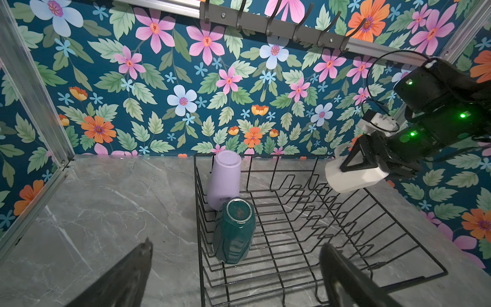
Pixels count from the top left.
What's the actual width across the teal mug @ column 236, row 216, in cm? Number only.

7.1

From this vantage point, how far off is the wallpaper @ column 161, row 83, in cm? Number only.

48.1

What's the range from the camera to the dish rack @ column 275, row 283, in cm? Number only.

35.5

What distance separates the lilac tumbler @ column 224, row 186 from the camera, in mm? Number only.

389

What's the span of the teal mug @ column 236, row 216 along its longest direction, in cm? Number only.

12.7

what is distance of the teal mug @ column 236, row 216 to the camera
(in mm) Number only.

296

